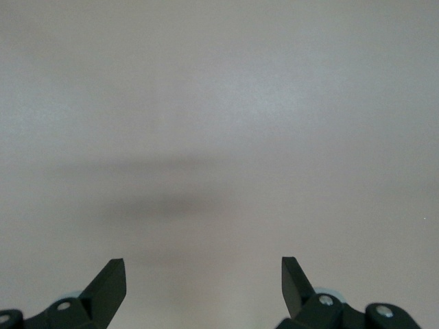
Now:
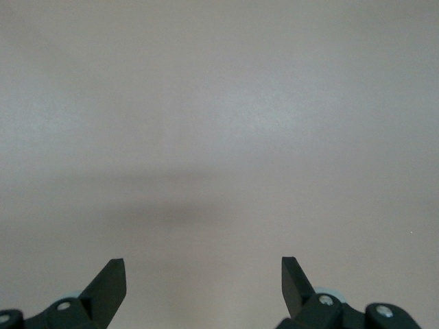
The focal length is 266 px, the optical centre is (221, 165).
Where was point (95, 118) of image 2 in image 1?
[85, 107]
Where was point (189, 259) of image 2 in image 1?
[191, 253]
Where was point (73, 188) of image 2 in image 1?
[66, 183]
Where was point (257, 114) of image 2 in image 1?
[259, 97]
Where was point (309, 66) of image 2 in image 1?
[315, 43]
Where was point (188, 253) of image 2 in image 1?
[190, 246]
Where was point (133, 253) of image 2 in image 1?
[132, 249]
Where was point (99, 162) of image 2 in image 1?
[92, 154]
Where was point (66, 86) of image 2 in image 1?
[52, 73]
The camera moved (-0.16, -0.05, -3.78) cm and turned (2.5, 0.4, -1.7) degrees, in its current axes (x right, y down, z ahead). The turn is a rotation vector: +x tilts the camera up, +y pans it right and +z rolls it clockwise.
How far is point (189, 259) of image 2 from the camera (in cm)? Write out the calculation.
Same point in image 1: (191, 253)
Lens distortion: small
With the camera's turn undone = (191, 253) rotated by (-2.5, -0.4, 1.7) degrees = (186, 265)
Shift in y = 265 - 259 = 6 px, too small to triangulate
Estimated depth ~ 62.6 cm
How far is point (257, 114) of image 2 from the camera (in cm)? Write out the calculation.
Same point in image 1: (259, 97)
Lens distortion: small
With the camera's turn undone = (259, 97) rotated by (-2.5, -0.4, 1.7) degrees = (259, 110)
Shift in y = 110 - 114 = -4 px, too small to triangulate
Estimated depth ~ 59.1 cm
